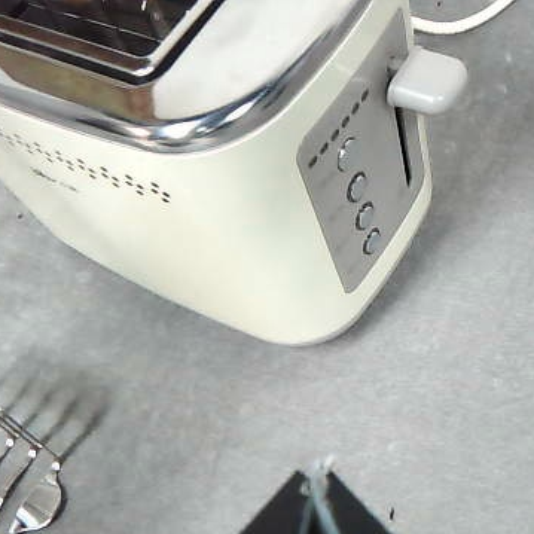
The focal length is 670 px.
Prompt: If I drag the toaster @ (222, 148) straight toward the lever @ (427, 84), which way does it move in the image, right or left? Return JSON.
Response: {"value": "right"}

Prompt: When passing the toaster @ (222, 148) over to the lever @ (427, 84), does the object travel leftward in the photo? Return JSON.
Response: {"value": "no"}

Prompt: If I poke the button @ (359, 185) on its left side, will it slide toward the centre of the photo? Return JSON.
Response: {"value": "no"}

